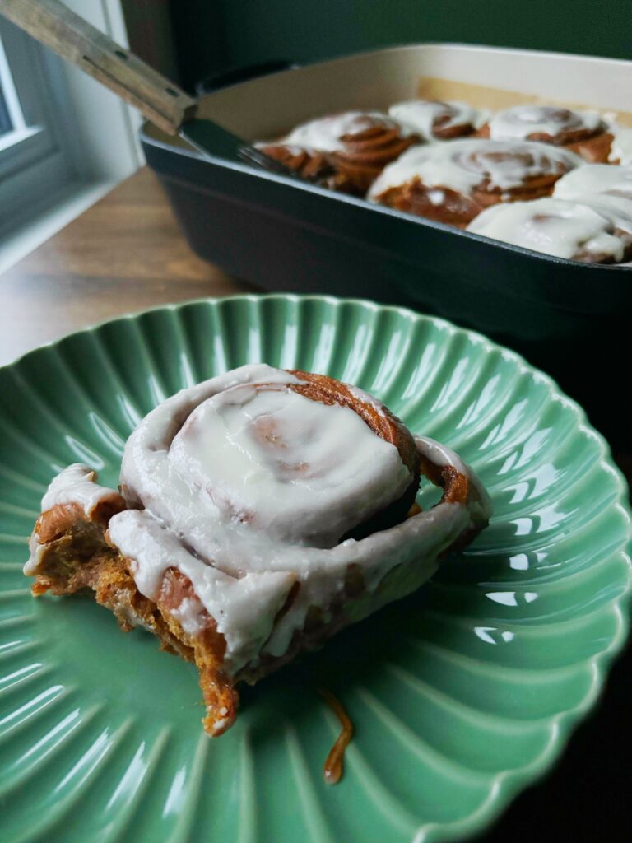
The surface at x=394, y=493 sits 0.33 meters from the camera.
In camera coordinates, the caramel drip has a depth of 0.30 meters.
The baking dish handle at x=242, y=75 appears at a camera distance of 0.68 meters.
